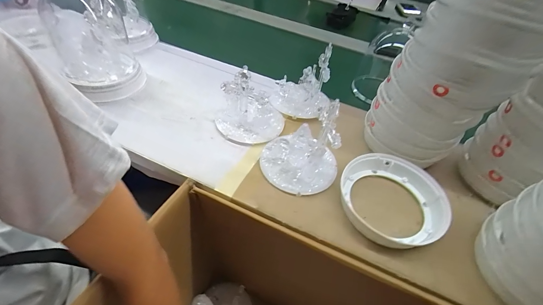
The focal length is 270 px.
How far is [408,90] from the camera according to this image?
0.402 metres

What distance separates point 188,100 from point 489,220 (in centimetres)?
55.6

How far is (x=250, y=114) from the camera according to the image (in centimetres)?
48.3

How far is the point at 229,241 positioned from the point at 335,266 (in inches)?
10.03

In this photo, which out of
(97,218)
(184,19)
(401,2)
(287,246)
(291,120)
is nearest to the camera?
(97,218)

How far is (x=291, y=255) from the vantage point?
625 mm

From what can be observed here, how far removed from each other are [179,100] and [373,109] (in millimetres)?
383

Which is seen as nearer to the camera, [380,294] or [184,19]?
[380,294]

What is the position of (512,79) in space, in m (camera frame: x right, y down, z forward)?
(0.285, -0.087, 0.317)

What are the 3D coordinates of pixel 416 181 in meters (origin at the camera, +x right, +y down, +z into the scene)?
(0.237, 0.047, 0.441)

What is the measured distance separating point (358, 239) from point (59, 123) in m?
0.364

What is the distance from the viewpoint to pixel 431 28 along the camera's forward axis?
0.374 m

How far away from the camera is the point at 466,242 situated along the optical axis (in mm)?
393

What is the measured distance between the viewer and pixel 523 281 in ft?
1.016

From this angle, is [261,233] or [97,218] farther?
[261,233]

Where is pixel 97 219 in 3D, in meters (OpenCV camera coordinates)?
(-0.177, 0.068, 0.274)

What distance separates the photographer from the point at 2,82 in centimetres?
15.5

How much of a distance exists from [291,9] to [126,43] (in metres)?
0.788

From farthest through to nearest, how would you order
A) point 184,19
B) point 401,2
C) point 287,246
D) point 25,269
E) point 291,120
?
point 401,2 → point 184,19 → point 287,246 → point 291,120 → point 25,269

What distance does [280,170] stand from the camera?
0.443m

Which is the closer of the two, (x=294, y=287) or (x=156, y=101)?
(x=156, y=101)

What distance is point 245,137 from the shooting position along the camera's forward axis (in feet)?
1.611

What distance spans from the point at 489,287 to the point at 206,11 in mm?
991
